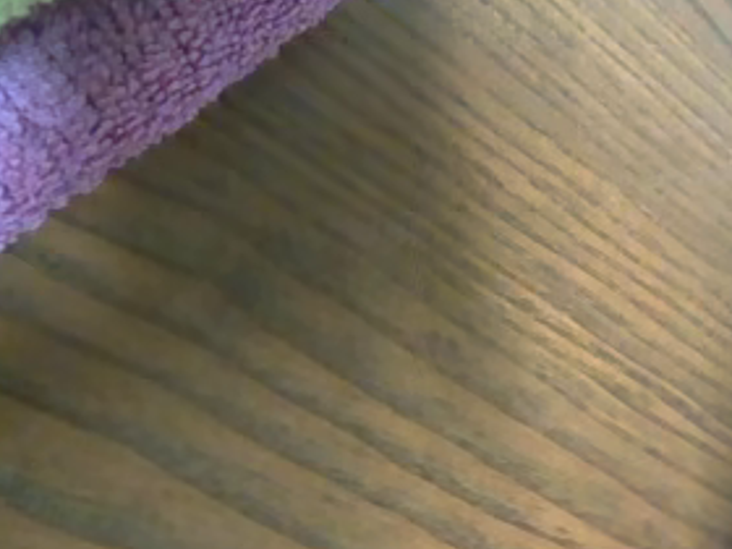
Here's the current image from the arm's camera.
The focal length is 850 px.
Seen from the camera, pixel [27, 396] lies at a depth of 145 mm.
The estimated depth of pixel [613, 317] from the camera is 214 mm.
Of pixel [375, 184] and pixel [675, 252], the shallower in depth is pixel [375, 184].
